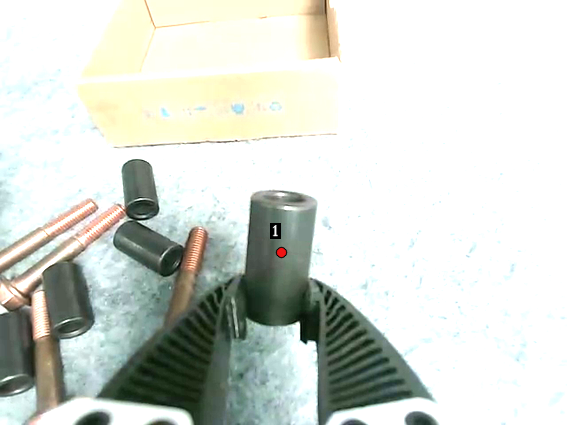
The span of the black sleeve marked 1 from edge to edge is 0.7 inches.
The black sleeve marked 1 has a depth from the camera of 4.2 inches.
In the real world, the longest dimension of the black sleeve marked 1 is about 1.5 inches.
